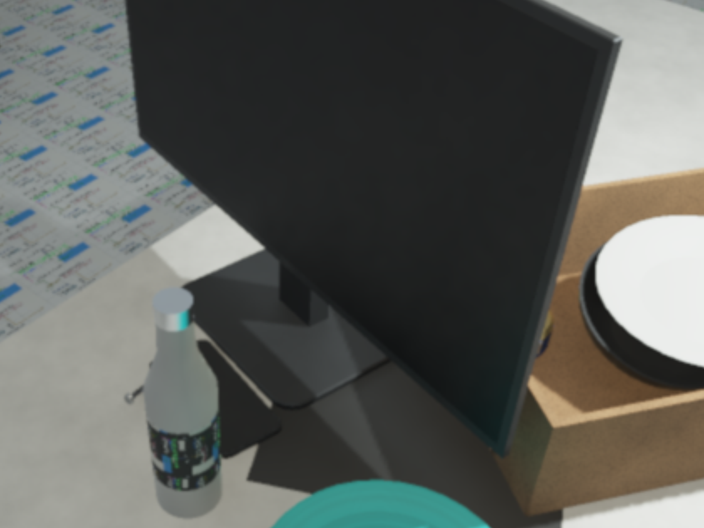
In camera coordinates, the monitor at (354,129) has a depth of 803 millimeters.
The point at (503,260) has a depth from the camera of 717 millimeters.
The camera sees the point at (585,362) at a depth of 1011 millimeters.
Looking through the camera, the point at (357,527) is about 829 millimeters away.
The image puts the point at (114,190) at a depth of 2372 millimeters.
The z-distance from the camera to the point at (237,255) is 1117 millimeters.
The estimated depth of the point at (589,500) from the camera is 872 millimeters.
